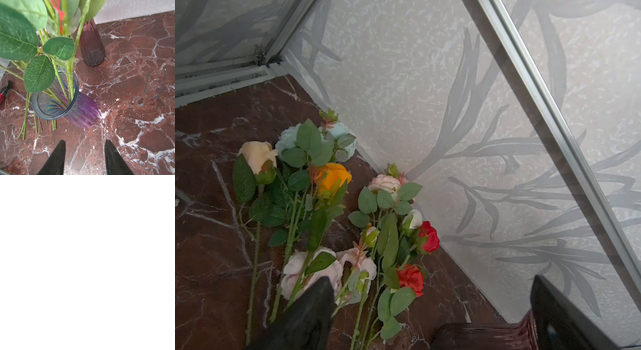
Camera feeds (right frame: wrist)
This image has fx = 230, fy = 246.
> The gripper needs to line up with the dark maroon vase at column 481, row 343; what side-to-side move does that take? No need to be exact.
right 91 mm
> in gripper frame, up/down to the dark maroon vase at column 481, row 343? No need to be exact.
down 369 mm
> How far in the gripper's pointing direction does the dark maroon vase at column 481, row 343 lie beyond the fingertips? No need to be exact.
around 164 mm
